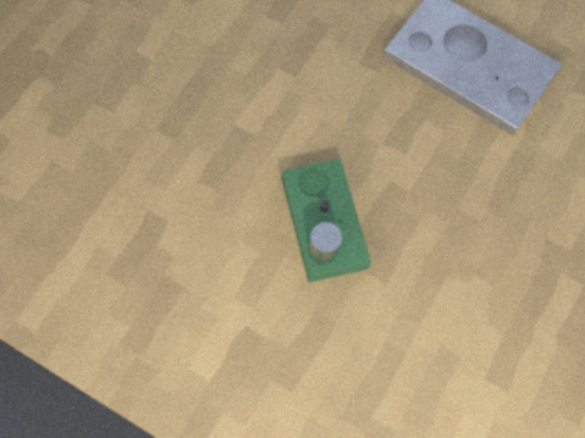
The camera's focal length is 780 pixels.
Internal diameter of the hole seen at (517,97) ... 1 inch
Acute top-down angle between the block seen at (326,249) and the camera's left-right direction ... 76°
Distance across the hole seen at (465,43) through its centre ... 2 inches
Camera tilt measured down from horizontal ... 69°
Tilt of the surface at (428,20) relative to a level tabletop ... 0°
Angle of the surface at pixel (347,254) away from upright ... 90°
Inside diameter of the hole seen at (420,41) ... 1 inch
